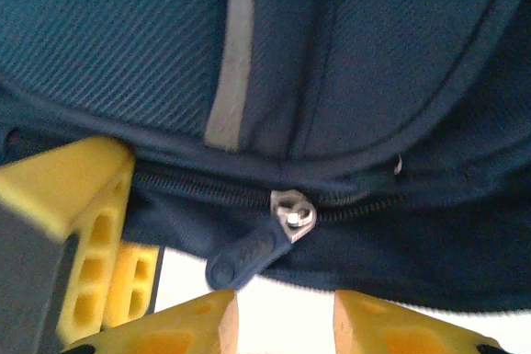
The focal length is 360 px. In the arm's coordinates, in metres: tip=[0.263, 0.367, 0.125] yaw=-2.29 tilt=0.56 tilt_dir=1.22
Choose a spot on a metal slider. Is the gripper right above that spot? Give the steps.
Metal slider: at (292, 211)
Where the gripper would land: (325, 247)
Gap right in the picture ~ -0.011 m
Gap up in the picture ~ 0.010 m
Picture right, in the arm's axes = (cos(yaw), sin(yaw)) = (cos(-2.29), sin(-2.29)) = (-0.659, -0.752)
Picture up, in the arm's axes = (-sin(yaw), cos(yaw)) = (0.752, -0.659)
Move = gap right * picture right + gap up * picture up = -0.011 * (-0.659, -0.752) + 0.010 * (0.752, -0.659) = (0.015, 0.002) m
New position = tip + move = (0.263, 0.367) + (0.015, 0.002) = (0.278, 0.369) m
Length of the move = sqrt(0.015**2 + 0.002**2) = 0.015 m
Lined up (within 0.02 m)? 0.015 < 0.02, so yes
